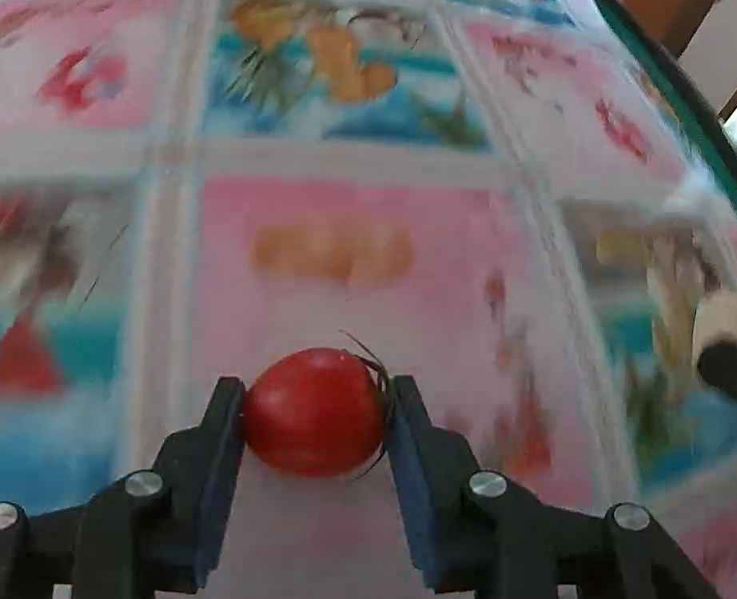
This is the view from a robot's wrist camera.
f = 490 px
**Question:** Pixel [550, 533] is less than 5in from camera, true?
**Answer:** yes

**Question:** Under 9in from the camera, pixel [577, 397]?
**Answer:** yes

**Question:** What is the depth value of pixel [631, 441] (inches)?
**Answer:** roughly 6.0in

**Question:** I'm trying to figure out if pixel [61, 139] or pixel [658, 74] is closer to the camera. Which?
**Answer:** pixel [61, 139]

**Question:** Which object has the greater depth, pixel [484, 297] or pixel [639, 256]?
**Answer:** pixel [639, 256]

